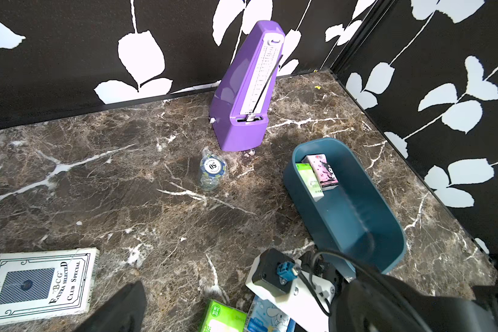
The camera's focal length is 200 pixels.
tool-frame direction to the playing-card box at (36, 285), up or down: down
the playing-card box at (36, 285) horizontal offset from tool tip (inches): 9.1 left
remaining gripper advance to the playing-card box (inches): 3.4
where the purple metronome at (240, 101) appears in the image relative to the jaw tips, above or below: above
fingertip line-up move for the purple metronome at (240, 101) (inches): 0.7 left, 1.5 up
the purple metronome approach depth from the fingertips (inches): 11.8
